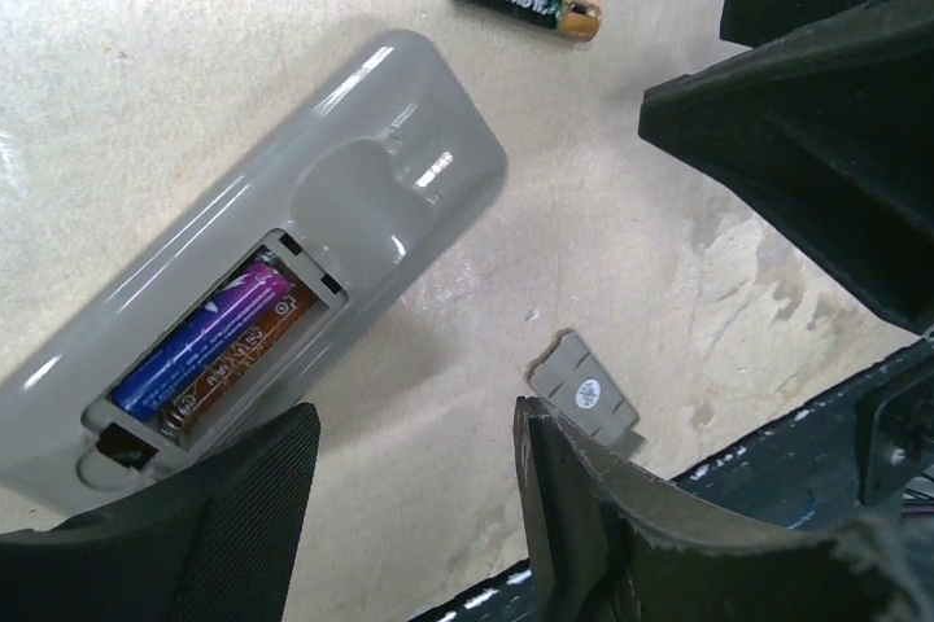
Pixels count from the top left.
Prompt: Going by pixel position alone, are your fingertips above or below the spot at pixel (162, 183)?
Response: Below.

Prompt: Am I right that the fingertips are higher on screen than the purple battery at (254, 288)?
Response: No.

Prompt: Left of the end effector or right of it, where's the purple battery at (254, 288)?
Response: Left.

